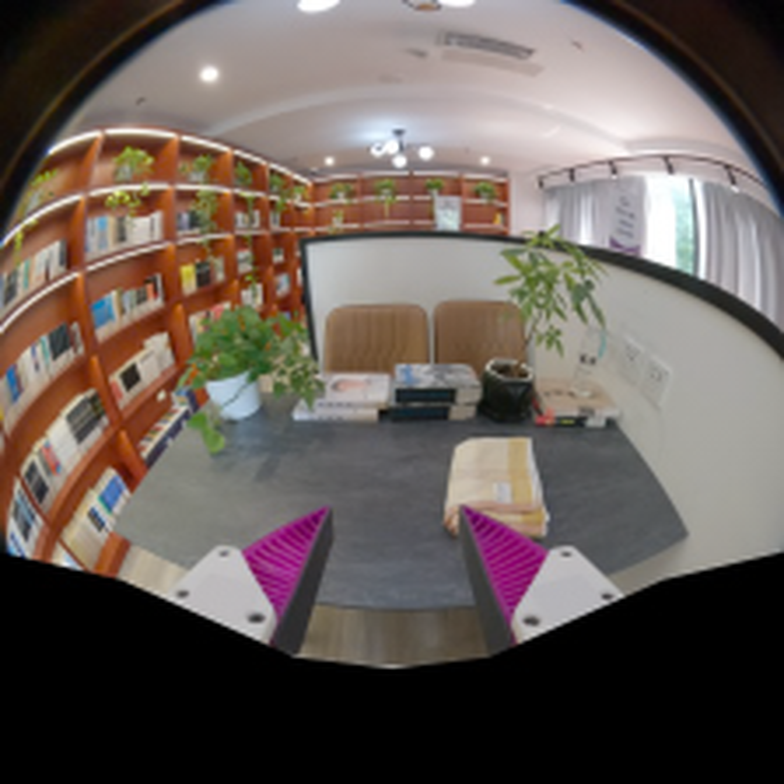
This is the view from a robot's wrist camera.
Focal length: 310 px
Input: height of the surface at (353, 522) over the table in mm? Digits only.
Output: 0
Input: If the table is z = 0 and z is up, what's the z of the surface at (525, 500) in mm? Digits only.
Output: 43
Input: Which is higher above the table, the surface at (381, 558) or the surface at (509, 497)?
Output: surface at (509, 497)
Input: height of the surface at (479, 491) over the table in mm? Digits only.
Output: 37
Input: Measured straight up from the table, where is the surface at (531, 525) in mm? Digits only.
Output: 27
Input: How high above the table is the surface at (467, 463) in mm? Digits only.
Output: 46
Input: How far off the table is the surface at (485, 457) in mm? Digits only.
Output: 50
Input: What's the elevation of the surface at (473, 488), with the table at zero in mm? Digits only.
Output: 38
